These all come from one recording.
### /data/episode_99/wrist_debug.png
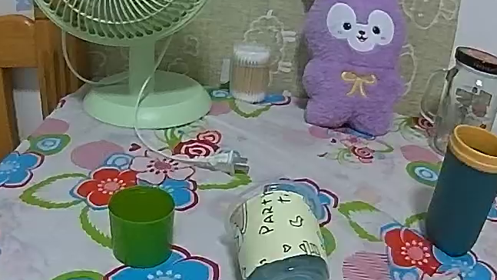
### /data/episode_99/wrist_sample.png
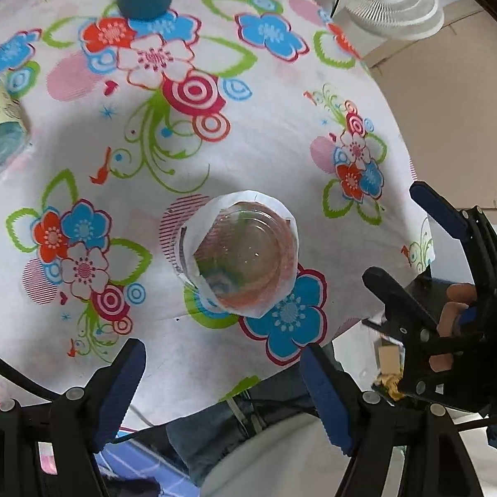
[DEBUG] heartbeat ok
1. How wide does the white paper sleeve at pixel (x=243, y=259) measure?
6 centimeters
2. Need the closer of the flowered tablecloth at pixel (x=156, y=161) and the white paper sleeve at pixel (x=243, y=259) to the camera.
the white paper sleeve
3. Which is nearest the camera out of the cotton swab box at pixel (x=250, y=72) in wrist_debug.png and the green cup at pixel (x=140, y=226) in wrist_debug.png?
the green cup
